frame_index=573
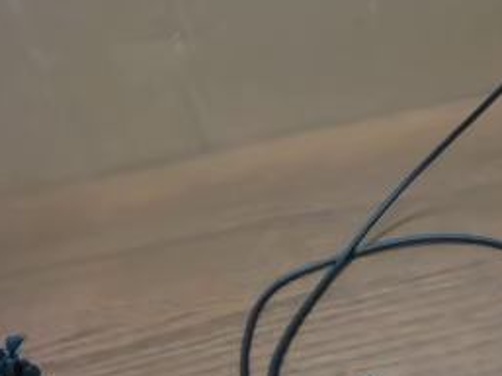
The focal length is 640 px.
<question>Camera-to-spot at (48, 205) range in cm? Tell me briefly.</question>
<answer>66.7 cm.</answer>
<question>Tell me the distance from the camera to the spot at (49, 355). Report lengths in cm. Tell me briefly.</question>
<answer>Maybe 44.5 cm.</answer>
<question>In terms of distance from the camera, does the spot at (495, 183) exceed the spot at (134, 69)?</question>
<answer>No.</answer>
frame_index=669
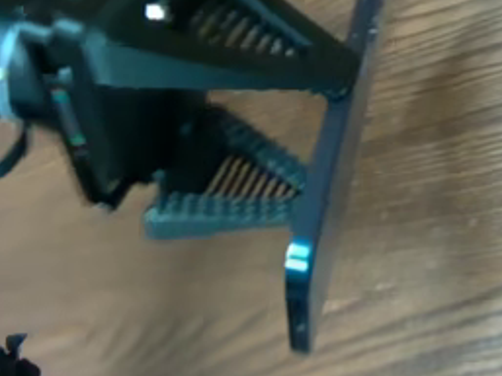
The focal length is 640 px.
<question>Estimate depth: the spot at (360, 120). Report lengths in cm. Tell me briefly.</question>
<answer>22.4 cm from the camera.</answer>
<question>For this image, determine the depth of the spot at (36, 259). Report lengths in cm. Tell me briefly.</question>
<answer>Approximately 58.9 cm.</answer>
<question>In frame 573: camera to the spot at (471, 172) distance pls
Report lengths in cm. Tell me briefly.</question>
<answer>48.0 cm.</answer>
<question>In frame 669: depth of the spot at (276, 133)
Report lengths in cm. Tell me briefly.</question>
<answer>43.0 cm, roughly.</answer>
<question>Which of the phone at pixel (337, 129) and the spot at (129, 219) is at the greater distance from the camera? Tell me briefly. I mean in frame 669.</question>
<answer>the spot at (129, 219)</answer>
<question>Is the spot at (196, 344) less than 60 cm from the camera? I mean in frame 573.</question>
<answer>Yes.</answer>
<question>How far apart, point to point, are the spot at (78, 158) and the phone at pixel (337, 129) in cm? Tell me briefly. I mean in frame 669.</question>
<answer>approx 10.6 cm</answer>
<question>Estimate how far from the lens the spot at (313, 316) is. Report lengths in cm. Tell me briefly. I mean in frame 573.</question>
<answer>About 39.5 cm from the camera.</answer>
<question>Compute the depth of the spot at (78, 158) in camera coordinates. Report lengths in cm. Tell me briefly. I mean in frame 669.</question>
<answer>That's 25.1 cm.</answer>
